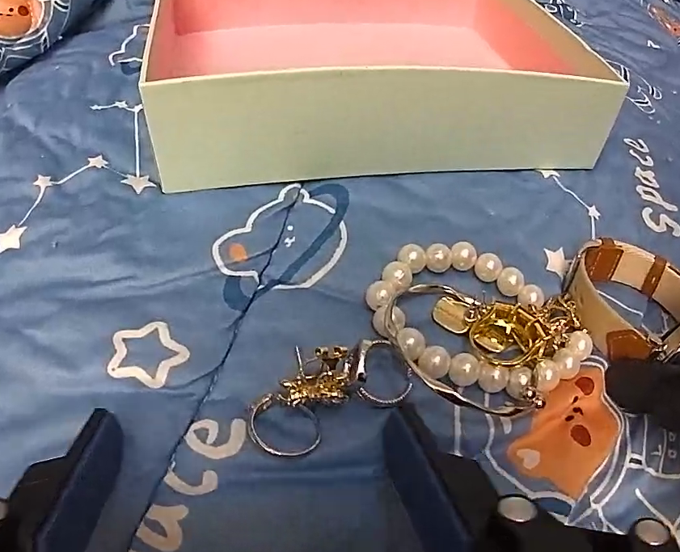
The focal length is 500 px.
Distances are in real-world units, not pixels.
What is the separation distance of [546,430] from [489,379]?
23 mm

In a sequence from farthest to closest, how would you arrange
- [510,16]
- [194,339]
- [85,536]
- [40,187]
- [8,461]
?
1. [510,16]
2. [40,187]
3. [194,339]
4. [8,461]
5. [85,536]

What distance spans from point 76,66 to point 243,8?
10.3 centimetres

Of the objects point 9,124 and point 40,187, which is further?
point 9,124

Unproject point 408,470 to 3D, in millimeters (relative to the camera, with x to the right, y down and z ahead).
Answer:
(16, 42, 103)

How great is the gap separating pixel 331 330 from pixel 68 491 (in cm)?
8.8

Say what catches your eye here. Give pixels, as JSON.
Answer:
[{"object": "white pearl-bead bracelet", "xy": [467, 318]}]

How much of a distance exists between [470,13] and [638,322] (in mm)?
229

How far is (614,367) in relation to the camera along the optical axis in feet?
0.462

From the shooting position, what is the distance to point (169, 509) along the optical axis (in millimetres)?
104

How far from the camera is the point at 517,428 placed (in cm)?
12.8

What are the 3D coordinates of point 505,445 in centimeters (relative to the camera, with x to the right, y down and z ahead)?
(4.7, 4.5, 12.5)

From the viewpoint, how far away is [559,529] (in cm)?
7.4

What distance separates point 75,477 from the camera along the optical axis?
0.079 m

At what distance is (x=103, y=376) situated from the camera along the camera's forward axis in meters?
0.123

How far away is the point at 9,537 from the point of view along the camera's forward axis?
0.197ft

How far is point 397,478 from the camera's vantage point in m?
0.110

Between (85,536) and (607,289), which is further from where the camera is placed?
(607,289)
